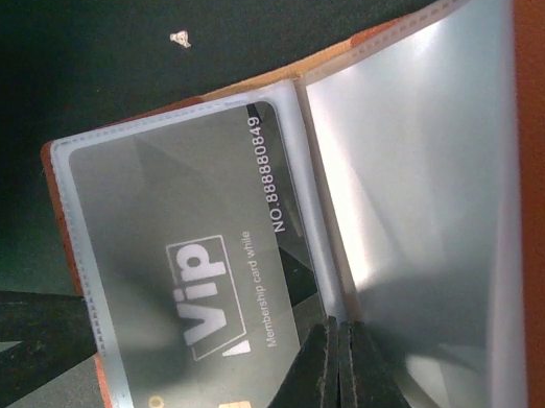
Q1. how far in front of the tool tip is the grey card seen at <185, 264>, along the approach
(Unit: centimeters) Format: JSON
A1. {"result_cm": 1.1}

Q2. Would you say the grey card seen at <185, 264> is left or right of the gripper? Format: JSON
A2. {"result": "left"}

